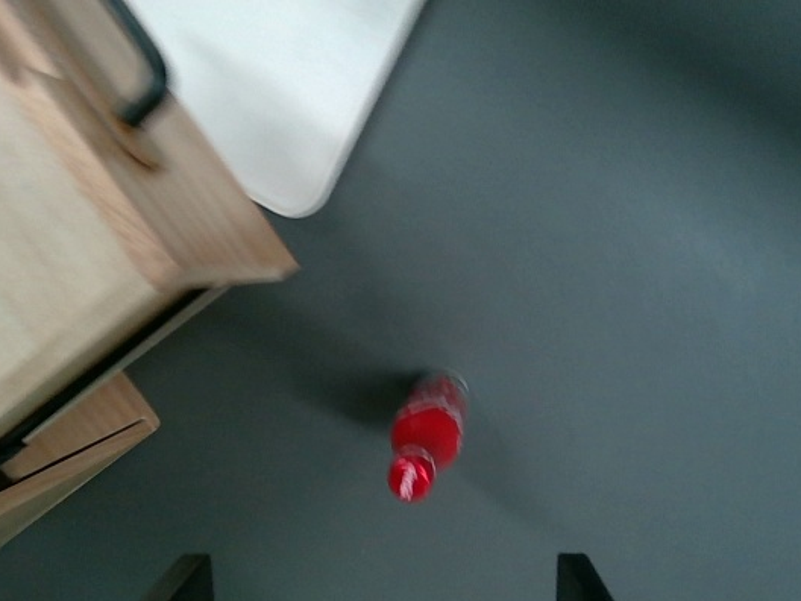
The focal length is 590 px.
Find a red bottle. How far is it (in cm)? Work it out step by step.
Position in the image: (427, 433)
Endpoints: (391, 432), (461, 441)
Span in the image = sqrt((461 - 391)^2 + (441 - 432)^2) = 71 px
Actual span ≈ 5.1 cm
Distance = focal length * actual span / span in the image = 590 * 5.1 / 71 = 42.4 cm
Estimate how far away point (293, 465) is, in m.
0.59
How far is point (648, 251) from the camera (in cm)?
49.3
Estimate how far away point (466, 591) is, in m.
0.59
